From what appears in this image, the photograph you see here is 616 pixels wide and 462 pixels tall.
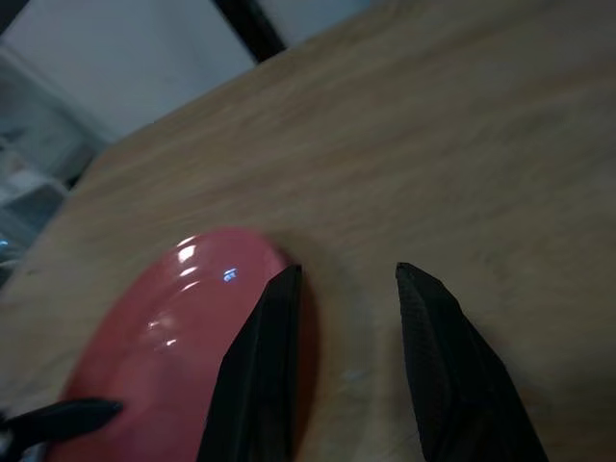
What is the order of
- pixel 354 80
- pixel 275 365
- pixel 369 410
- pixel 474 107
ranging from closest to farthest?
1. pixel 275 365
2. pixel 369 410
3. pixel 474 107
4. pixel 354 80

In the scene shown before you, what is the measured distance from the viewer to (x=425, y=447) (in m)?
0.07

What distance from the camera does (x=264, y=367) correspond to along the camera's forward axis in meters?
0.07

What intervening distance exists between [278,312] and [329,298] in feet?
0.45

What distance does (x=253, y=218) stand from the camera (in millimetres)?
311

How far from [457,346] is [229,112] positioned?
0.46 meters

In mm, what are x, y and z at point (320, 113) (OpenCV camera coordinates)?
(13, -99, 353)

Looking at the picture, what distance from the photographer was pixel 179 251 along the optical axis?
29.9 cm

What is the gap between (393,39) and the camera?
0.36 meters

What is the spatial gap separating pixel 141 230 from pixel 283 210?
0.21 m

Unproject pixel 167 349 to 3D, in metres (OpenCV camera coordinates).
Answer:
(-0.094, 0.086, 0.263)

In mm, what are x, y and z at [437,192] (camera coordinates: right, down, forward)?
(74, -18, 221)

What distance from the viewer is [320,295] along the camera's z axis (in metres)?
0.22

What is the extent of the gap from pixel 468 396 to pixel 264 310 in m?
0.04

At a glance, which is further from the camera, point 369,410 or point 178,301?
point 178,301

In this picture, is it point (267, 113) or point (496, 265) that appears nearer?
point (496, 265)

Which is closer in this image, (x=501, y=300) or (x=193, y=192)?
(x=501, y=300)

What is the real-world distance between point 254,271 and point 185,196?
199 millimetres

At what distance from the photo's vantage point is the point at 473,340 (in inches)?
2.92

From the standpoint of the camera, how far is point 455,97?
10.29 inches

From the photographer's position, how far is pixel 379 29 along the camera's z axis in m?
0.39

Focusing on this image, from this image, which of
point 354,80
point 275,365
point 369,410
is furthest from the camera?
point 354,80

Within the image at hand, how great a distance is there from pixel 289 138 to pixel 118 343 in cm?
21.9
